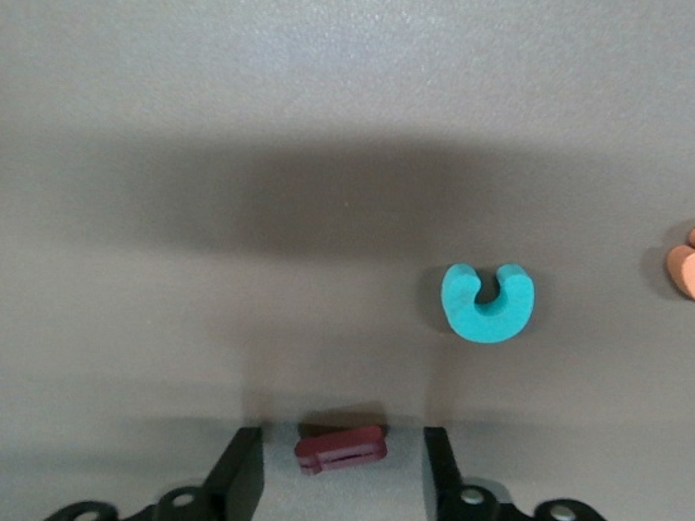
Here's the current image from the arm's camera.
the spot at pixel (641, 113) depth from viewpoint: 121 millimeters
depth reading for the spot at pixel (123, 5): 118 millimeters
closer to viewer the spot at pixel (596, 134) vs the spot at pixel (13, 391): the spot at pixel (596, 134)
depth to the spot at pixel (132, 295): 142 millimeters
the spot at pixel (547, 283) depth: 137 millimeters
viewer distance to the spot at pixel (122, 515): 169 millimeters
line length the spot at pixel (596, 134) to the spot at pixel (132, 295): 134 millimeters
